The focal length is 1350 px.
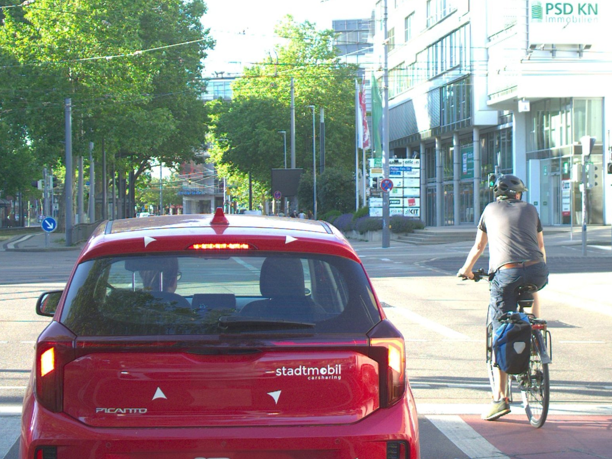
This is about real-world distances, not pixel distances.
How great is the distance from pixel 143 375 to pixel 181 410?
0.20m

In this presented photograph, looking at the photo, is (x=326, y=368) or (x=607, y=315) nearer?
(x=326, y=368)

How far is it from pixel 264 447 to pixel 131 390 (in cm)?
54

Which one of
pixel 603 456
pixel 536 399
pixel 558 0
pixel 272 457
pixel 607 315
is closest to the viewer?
pixel 272 457

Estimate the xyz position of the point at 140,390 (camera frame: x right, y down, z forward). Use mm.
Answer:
(-619, 599, 5062)

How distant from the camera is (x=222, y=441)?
508 centimetres

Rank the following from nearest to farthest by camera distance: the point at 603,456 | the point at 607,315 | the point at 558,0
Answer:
1. the point at 603,456
2. the point at 607,315
3. the point at 558,0

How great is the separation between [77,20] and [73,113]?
4.71 m

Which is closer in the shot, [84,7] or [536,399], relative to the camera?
[536,399]

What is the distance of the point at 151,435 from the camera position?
5087mm

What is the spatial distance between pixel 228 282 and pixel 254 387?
1.42 ft

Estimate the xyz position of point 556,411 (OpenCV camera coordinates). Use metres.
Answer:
(1.71, 1.24, 9.25)

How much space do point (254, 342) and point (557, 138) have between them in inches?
2687

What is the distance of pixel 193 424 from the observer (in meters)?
5.11

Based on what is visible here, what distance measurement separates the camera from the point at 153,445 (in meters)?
5.07

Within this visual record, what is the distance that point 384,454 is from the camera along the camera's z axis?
516 centimetres

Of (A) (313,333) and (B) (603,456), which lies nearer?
(A) (313,333)

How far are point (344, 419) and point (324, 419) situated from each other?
8 centimetres

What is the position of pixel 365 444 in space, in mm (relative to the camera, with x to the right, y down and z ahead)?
(226, 814, 5147)

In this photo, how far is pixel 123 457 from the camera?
16.5 feet

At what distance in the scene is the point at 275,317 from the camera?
5188 millimetres

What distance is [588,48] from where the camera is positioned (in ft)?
219

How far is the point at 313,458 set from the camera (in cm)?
509
